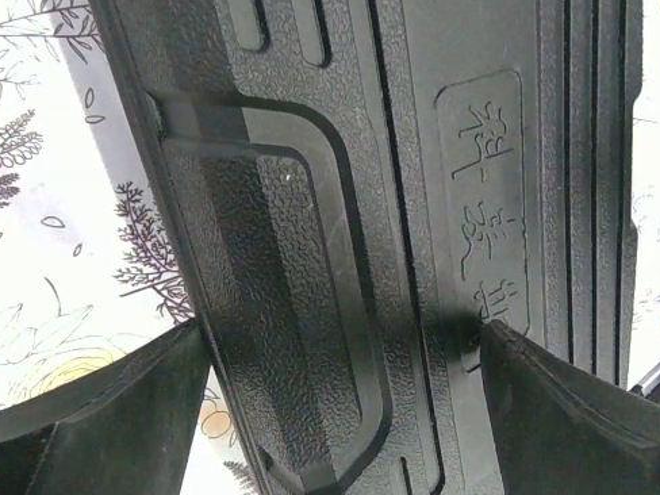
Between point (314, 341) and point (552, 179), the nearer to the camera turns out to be point (314, 341).
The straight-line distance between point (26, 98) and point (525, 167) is 129 mm.
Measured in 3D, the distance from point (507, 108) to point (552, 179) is 28 mm.
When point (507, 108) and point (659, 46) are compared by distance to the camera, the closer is point (507, 108).
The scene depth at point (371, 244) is 117 mm.
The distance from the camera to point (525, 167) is 138 mm.
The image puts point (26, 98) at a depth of 135 mm.
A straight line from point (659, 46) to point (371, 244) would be 243 mm long.
